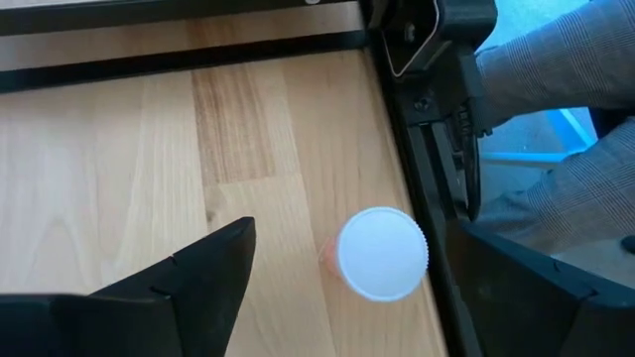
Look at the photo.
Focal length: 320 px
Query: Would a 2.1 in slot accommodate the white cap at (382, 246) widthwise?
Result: yes
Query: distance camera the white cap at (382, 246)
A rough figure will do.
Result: 9 cm, roughly.
